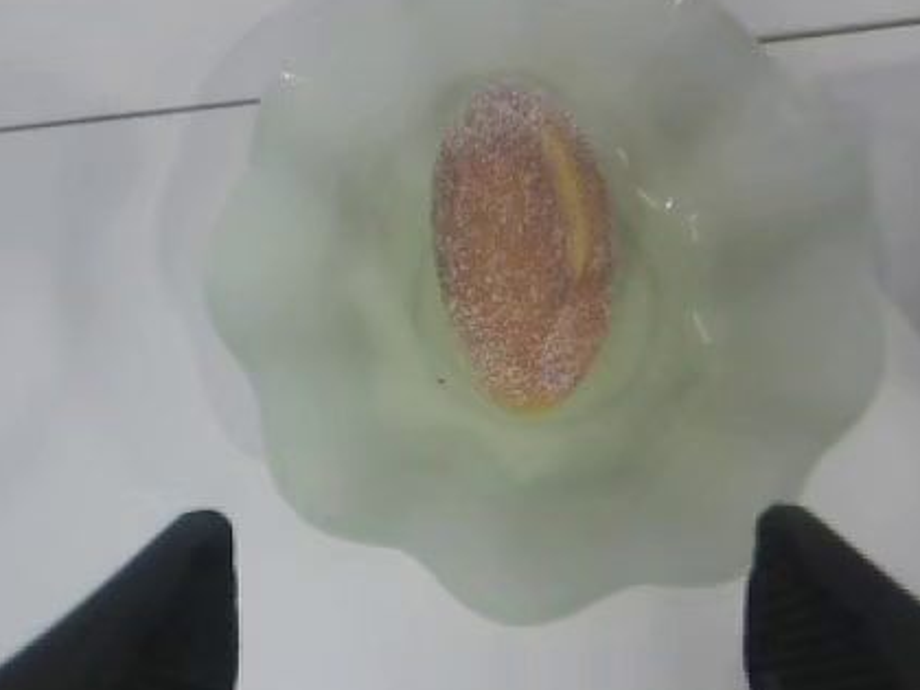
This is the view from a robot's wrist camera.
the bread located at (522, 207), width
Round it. About 0.06 m across.
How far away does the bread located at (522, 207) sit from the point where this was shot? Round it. Its depth is about 0.34 m.
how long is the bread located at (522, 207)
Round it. About 0.11 m, I think.
